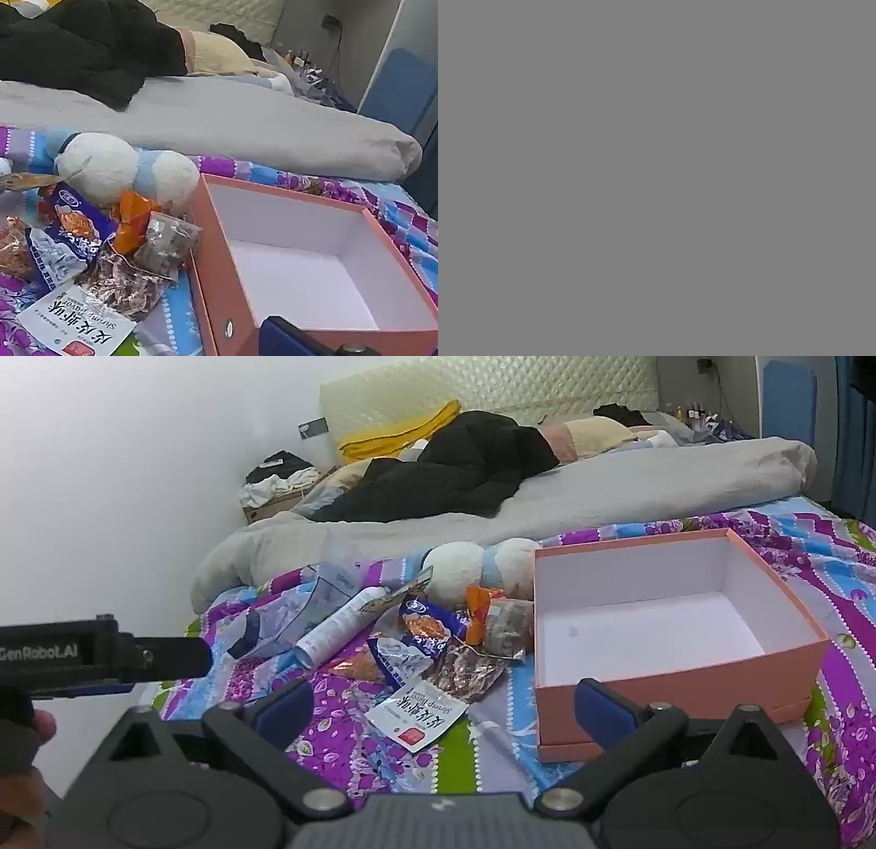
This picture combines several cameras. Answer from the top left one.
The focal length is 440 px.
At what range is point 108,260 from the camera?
58.6 centimetres

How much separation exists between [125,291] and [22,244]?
15.8cm

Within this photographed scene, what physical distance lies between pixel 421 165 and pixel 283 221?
2.378 m

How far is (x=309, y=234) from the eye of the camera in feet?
2.637

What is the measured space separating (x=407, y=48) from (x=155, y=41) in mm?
1683

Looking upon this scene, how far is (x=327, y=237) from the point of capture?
0.818 metres

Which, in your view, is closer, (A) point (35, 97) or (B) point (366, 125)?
(A) point (35, 97)

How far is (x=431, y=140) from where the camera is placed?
2700 mm

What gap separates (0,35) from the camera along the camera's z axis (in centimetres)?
86.9

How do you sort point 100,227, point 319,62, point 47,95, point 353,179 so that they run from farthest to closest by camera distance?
1. point 319,62
2. point 353,179
3. point 47,95
4. point 100,227

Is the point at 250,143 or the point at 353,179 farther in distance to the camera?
the point at 353,179

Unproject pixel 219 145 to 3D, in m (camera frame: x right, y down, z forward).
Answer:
(0.002, -0.071, 0.949)

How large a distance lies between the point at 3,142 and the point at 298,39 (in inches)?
83.62

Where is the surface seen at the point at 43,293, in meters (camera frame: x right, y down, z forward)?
(-0.225, 0.150, 0.522)

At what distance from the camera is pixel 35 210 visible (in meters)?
0.629

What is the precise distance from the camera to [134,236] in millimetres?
632

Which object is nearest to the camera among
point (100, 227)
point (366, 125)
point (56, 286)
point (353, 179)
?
point (56, 286)

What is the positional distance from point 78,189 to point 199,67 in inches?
36.07

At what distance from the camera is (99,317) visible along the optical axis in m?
0.510

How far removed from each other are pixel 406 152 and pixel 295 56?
127.2 cm

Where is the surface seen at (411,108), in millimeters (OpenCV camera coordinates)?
(976, -354, 2022)

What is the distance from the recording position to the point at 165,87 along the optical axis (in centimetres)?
116.7

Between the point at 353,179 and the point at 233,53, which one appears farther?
the point at 233,53
